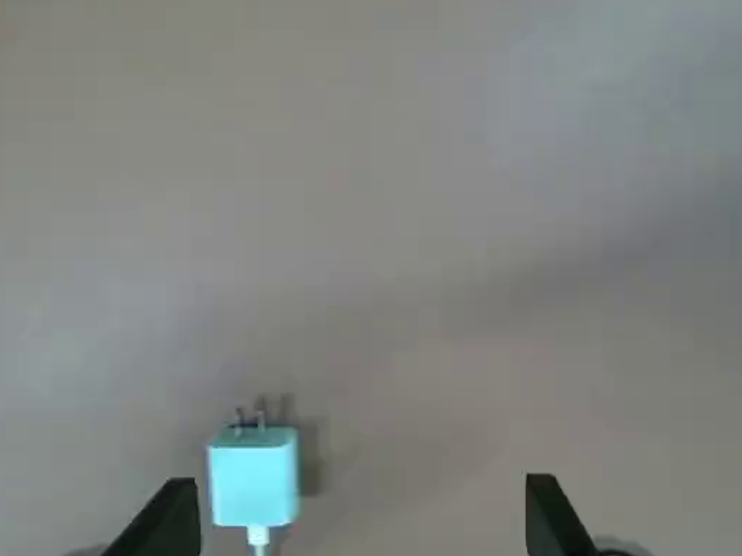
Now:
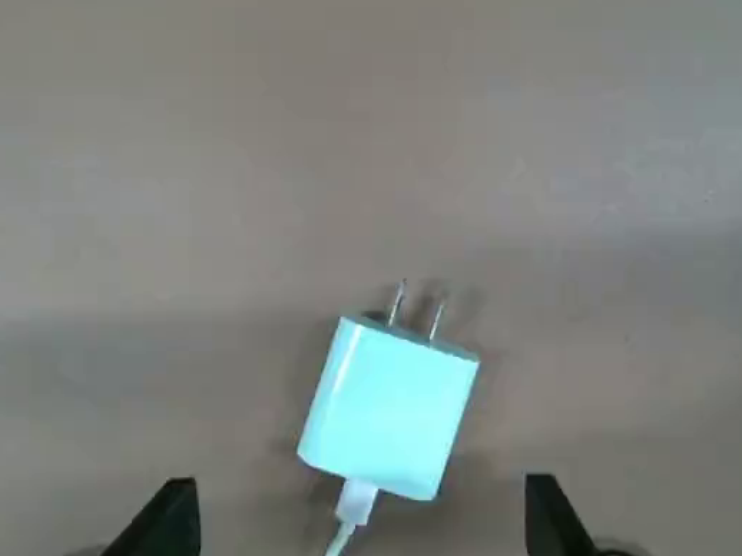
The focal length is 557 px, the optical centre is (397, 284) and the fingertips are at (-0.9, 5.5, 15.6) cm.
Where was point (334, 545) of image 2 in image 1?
out of view
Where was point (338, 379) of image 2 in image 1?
[217, 478]
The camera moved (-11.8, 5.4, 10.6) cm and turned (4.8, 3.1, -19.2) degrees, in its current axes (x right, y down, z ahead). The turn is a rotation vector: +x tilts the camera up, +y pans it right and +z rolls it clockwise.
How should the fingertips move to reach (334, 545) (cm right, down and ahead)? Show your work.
Match in image 1: out of view, so can't triangulate
Depth by eye: about 17.5 cm
Right of the camera = (x - centre x) * depth / focal length = (334 - 397) * 17.5 / 557 = -2.0 cm
Down from the camera = (y - centre y) * depth / focal length = (545 - 284) * 17.5 / 557 = 8.2 cm
From the fingertips = (right, down, depth) - fingertips = (-2.0, 8.2, 17.5) - (-0.9, 5.5, 15.6) = (-1.1, 2.7, 1.9) cm
Between the fingers? no
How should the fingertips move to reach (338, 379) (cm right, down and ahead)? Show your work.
Match in image 1: (217, 478)
Lens distortion: small
Without the rotation = (217, 478) rotated by (-4.8, -3.1, 19.2) degrees = (113, 456)
Disparity in x = 113 - 338 = -225 px
Pixels from centre = 113 - 397 = -284 px
Depth = (focal length * move right - pixels from centre * move ahead) / disparity = (557 * (-11.8) - (-284) * 10.6) / (-225) = (-6572.6 - (-3010.4)) / (-225) = -3562.2 / (-225) = 15.8 cm
Right of the camera = (x - centre x) * depth / focal length = (338 - 397) * 15.8 / 557 = -1.7 cm
Down from the camera = (y - centre y) * depth / focal length = (379 - 284) * 15.8 / 557 = 2.7 cm
From the fingertips = (right, down, depth) - fingertips = (-1.7, 2.7, 15.8) - (-0.9, 5.5, 15.6) = (-0.8, -2.8, 0.2) cm
Between the fingers? no
